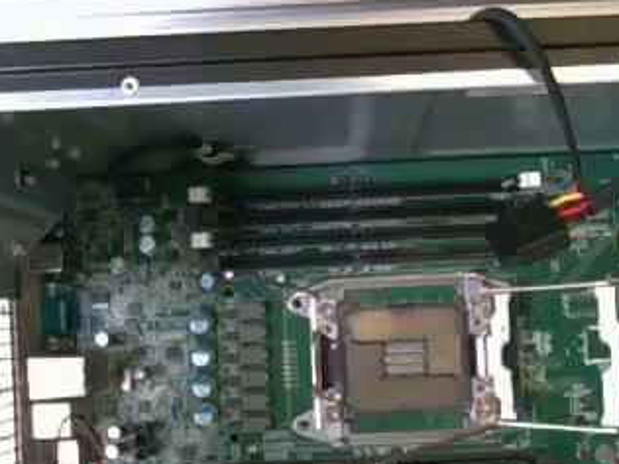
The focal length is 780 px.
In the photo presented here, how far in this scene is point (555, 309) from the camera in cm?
35.2

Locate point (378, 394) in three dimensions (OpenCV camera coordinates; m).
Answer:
(0.032, 0.075, 0.352)

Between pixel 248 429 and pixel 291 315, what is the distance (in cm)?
5.6

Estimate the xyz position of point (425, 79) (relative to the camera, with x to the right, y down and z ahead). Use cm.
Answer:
(3.2, -4.1, 21.3)

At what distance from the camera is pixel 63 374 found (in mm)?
334

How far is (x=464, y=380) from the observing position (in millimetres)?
350

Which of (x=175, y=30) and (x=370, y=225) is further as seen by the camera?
(x=175, y=30)

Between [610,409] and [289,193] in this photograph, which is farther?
[289,193]

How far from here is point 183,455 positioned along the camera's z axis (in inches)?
14.03

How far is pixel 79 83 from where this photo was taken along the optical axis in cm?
21.9

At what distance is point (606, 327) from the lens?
30.4 centimetres

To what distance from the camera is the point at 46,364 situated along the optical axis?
334 millimetres

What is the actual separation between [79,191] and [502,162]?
198 mm

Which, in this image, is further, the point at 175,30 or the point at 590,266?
the point at 175,30

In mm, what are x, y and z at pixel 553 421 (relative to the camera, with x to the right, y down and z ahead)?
(113, 88, 347)

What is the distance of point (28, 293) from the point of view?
0.345 m

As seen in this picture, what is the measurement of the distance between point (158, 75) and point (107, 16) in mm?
199

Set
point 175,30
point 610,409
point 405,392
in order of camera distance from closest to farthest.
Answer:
1. point 610,409
2. point 405,392
3. point 175,30

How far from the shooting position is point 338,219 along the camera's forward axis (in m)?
0.360

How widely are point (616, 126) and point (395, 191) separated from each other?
105 mm

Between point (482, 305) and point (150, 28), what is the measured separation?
211 mm

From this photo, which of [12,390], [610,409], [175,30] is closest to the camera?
[610,409]

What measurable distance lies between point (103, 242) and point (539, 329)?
8.18 inches
